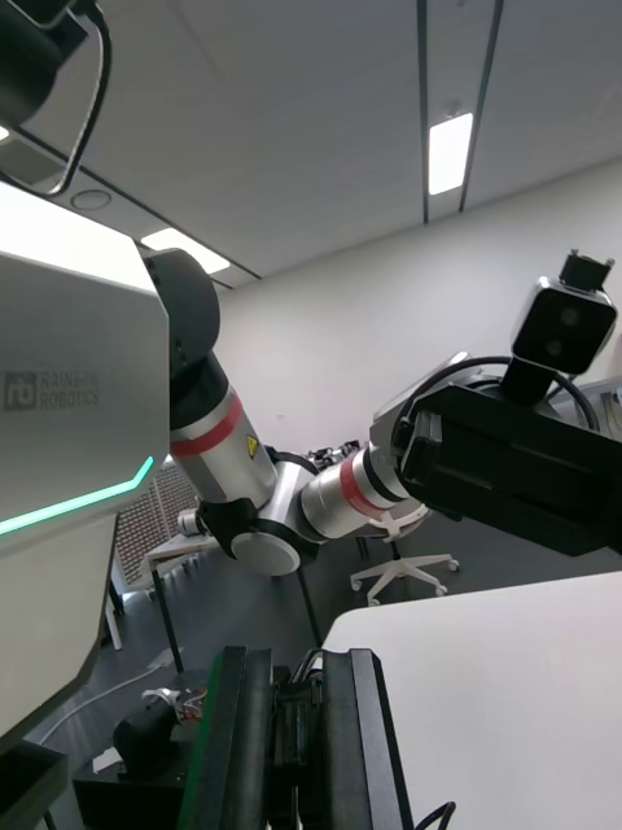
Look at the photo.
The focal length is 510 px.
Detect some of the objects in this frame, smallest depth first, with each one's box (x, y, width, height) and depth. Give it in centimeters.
- white ceiling light: [0, 182, 156, 111], 22.1 cm
- white office chair: [350, 499, 109, 108], 304.6 cm
- white ceiling light: [429, 113, 44, 83], 371.7 cm

